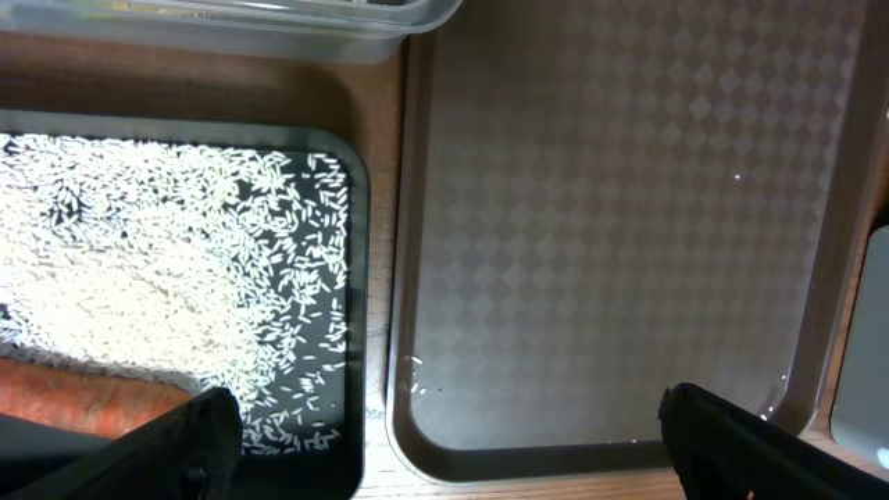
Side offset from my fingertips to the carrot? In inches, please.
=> left by 6.7 in
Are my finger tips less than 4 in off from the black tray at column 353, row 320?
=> no
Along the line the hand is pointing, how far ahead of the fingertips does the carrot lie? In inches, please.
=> 3.4 in
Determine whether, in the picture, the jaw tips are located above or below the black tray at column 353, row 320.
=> below
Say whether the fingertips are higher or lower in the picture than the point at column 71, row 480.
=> higher
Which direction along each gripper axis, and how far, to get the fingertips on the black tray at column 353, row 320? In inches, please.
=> left by 2.0 in, then down by 2.7 in, then forward by 5.2 in
